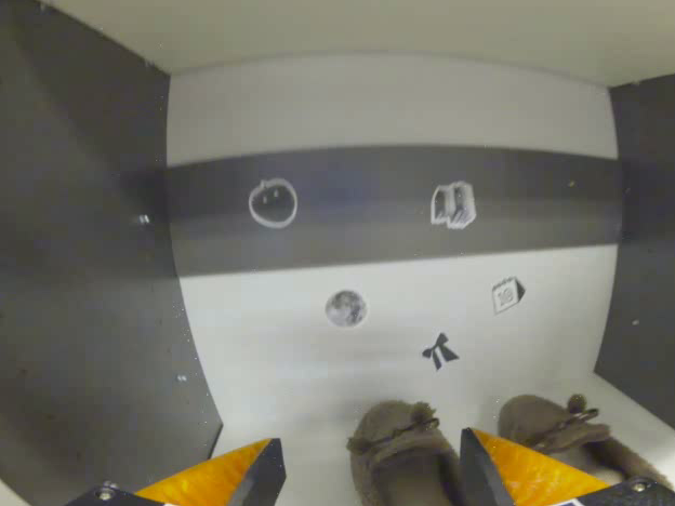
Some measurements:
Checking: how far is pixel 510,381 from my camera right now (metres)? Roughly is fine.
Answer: 0.37
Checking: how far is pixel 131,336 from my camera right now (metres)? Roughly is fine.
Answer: 0.22
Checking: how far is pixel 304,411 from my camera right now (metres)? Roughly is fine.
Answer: 0.36
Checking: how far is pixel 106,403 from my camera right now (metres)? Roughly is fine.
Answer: 0.17
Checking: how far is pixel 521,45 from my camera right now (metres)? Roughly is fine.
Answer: 0.24
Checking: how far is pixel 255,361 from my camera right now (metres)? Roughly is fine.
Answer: 0.34
